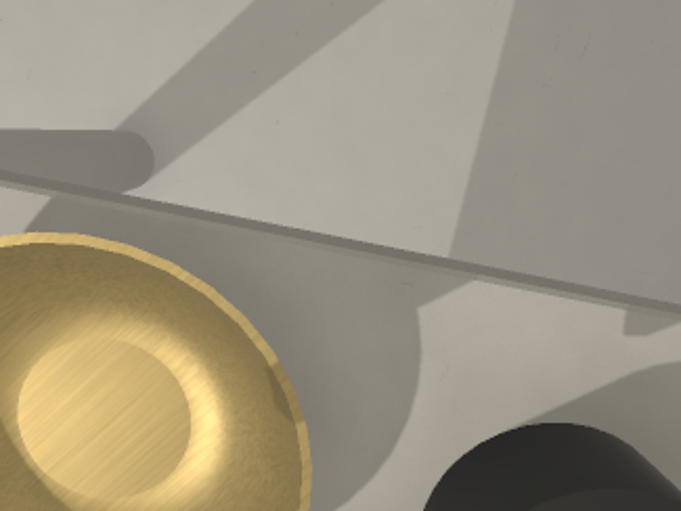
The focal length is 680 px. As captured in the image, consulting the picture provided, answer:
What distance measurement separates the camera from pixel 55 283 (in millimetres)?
215

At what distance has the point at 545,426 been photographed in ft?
0.82

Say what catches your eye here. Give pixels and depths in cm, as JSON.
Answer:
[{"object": "bowl", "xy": [68, 447], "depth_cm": 23.8}]

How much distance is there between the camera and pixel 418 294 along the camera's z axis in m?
0.24

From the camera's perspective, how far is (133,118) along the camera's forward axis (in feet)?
3.40

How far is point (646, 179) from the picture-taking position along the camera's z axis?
1.10 metres

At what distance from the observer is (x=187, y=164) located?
3.456 ft
